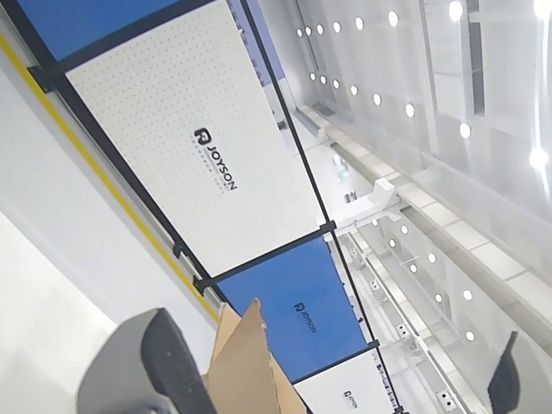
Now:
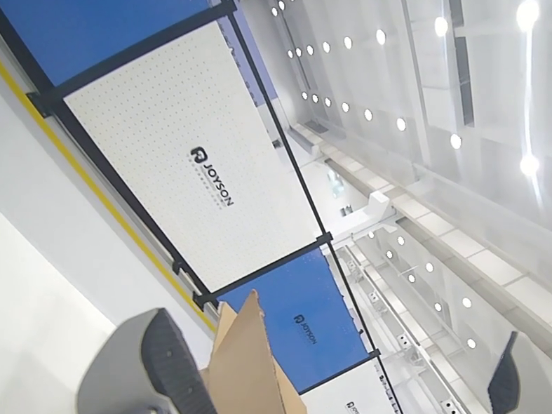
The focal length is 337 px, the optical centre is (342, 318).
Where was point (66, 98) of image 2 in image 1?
[69, 73]
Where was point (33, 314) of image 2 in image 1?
[27, 312]
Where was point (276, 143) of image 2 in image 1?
[281, 125]
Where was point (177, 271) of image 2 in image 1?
[178, 254]
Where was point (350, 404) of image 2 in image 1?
[347, 393]
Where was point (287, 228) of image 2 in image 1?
[290, 214]
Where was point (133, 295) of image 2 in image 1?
[133, 280]
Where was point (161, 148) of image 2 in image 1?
[164, 128]
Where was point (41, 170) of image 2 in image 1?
[40, 147]
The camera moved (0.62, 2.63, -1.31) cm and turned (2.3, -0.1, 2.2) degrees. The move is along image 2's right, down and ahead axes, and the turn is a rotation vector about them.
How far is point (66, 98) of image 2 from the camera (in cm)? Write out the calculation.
Same point in image 1: (69, 73)
Lens distortion: too large to triangulate
Depth ≈ 176.6 cm
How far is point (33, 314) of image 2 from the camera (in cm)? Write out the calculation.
Same point in image 1: (27, 312)
Lens distortion: too large to triangulate
Depth ≈ 38.0 cm
